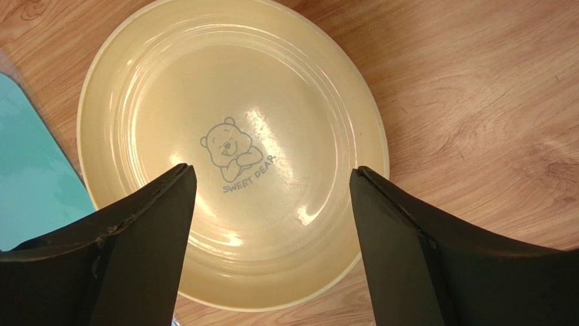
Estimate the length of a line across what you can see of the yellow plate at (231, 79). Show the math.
Real size ≈ 19.4 cm
Edge pixels: (120, 25), (352, 267)
Apparent size = √((352 − 120)² + (267 − 25)²) = 335 px
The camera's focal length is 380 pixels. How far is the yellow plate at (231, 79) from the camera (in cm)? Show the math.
Depth = focal length × real size ÷ apparent size = 380 × 19.4 ÷ 335 = 22.0 cm
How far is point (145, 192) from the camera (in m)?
0.111
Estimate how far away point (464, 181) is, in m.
0.212
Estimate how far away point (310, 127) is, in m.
0.228
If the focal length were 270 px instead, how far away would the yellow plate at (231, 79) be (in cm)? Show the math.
Depth = focal length × real size ÷ apparent size = 270 × 19.4 ÷ 335 = 15.6 cm
